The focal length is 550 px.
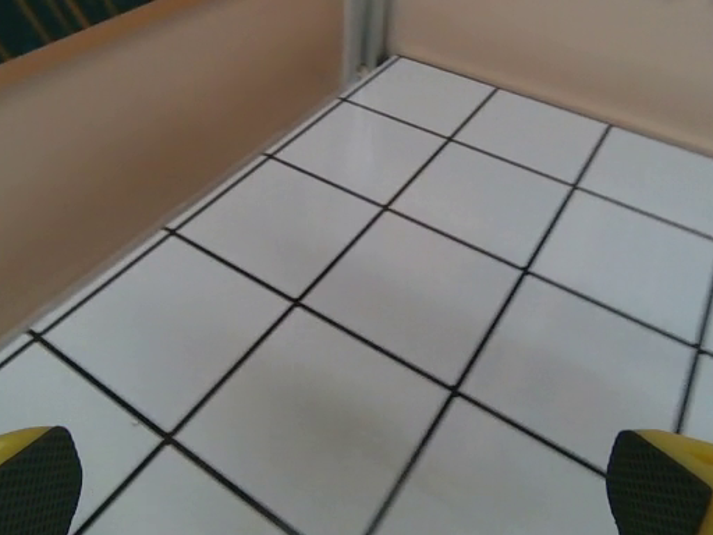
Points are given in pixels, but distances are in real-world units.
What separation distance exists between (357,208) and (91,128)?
17.4 centimetres

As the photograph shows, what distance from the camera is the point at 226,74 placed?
1.315 feet

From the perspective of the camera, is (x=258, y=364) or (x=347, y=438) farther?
(x=258, y=364)

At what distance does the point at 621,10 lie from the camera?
434 mm

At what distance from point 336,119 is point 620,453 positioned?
39.2 cm

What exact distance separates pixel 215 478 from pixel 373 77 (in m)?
0.377

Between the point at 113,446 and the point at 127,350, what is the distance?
5.4 cm

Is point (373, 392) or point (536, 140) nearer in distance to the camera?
point (373, 392)

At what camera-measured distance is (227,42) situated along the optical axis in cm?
39.1

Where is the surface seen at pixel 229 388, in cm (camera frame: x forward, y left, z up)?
(27.7, 6.4, -6.1)

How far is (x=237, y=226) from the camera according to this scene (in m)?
0.358

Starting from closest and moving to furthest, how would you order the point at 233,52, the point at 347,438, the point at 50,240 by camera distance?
the point at 347,438 < the point at 50,240 < the point at 233,52

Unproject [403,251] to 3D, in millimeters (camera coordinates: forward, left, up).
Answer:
(349, -29, 10)

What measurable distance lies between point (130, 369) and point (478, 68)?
0.415 m

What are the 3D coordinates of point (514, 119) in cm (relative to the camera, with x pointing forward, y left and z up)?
(46.0, -13.1, 12.4)

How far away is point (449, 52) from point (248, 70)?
21.3 centimetres

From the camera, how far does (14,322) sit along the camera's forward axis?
31.1 centimetres

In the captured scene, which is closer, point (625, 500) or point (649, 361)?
point (625, 500)

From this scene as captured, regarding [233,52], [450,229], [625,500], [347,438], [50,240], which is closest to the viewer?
[625,500]

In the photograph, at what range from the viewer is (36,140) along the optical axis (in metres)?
0.296

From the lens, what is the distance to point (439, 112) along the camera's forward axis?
1.516ft

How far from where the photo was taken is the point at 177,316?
1.003 ft

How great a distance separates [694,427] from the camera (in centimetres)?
27.6
